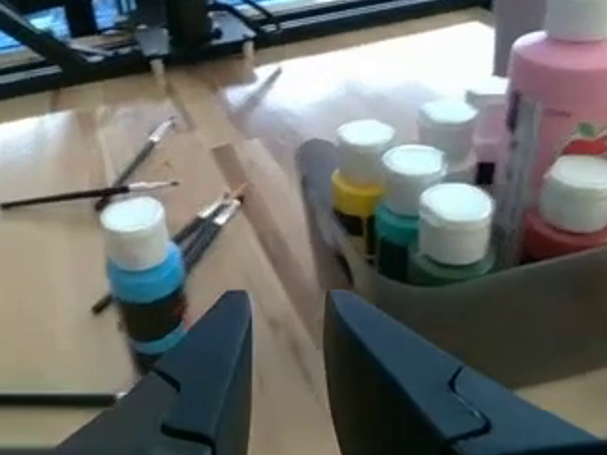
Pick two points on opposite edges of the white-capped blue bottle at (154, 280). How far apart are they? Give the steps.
True size: about 3.4 cm
Opposite edges: (109, 289), (185, 275)
Apparent size = sqrt((185 - 109)^2 + (289 - 275)^2) = 77 px
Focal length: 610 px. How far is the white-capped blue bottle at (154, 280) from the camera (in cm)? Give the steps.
Distance from the camera = focal length * true size / apparent size = 610 * 3.4 / 77 = 26.9 cm
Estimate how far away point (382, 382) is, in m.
0.073
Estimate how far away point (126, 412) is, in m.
0.062
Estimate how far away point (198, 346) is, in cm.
7.9
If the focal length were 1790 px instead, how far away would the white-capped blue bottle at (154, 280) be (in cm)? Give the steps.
Distance from the camera = focal length * true size / apparent size = 1790 * 3.4 / 77 = 79.0 cm
